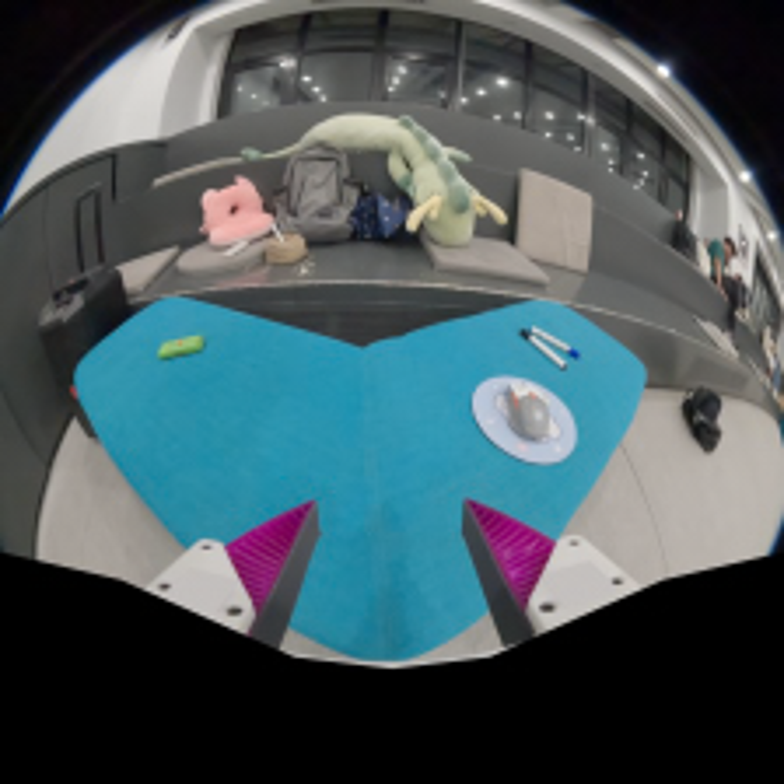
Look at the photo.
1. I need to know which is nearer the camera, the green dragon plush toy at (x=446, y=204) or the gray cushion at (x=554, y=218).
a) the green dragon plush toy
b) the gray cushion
a) the green dragon plush toy
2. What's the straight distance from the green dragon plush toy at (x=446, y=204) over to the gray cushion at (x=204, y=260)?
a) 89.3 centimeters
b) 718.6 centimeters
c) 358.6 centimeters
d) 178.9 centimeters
a) 89.3 centimeters
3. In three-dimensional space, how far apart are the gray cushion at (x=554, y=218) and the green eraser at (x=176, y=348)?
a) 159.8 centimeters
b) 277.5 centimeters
a) 159.8 centimeters
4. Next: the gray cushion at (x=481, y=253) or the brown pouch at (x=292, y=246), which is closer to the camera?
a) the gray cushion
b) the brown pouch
b) the brown pouch
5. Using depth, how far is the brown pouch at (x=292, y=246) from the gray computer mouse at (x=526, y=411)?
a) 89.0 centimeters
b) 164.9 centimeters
a) 89.0 centimeters
